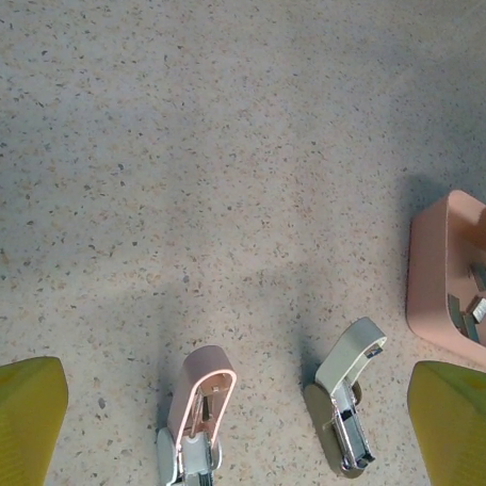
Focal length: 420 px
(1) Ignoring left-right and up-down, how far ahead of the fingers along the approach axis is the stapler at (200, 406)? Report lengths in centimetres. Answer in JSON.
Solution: {"estimate_cm": 7.2}
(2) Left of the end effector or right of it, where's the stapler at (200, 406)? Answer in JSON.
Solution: {"estimate": "left"}
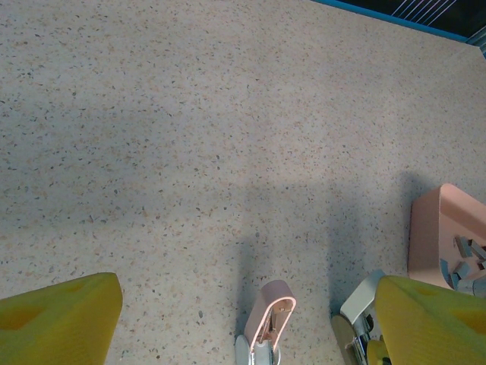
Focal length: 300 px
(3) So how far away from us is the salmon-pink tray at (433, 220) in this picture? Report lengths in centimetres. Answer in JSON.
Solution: {"estimate_cm": 32.7}
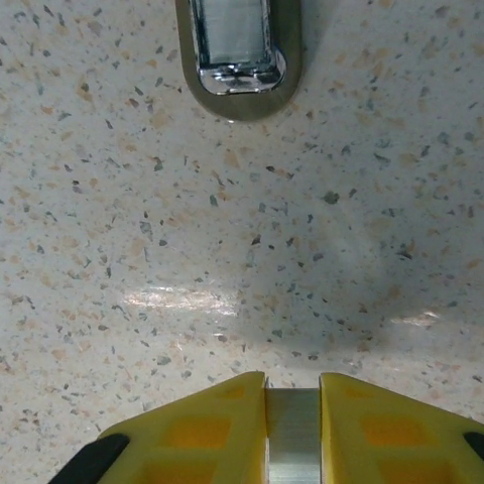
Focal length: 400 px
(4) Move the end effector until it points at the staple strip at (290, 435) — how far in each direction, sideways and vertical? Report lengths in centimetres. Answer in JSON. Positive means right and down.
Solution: {"right_cm": -0.1, "down_cm": 0.5}
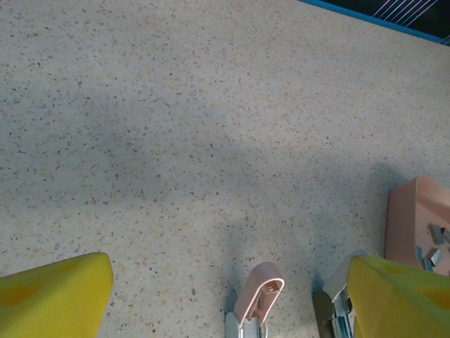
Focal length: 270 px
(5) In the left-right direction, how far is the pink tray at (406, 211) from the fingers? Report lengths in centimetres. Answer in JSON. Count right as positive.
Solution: {"right_cm": 21.5}
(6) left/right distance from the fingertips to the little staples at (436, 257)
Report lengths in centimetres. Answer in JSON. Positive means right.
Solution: {"right_cm": 27.7}
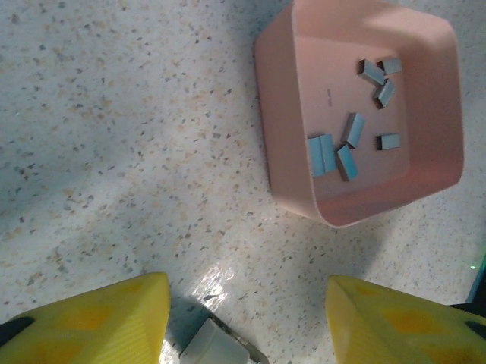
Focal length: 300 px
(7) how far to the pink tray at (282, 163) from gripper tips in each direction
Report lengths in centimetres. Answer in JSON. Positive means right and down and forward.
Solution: {"right_cm": 2.0, "down_cm": -0.4, "forward_cm": 9.0}
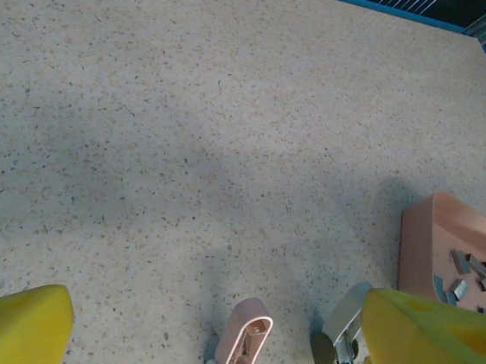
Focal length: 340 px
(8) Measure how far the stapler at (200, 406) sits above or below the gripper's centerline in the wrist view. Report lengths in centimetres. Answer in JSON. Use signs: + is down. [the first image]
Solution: {"down_cm": 9.4}
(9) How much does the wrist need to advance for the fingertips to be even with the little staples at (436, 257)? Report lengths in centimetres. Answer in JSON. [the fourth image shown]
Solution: {"estimate_cm": 20.6}
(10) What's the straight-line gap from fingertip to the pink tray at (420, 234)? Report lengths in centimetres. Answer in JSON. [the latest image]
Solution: {"estimate_cm": 32.6}
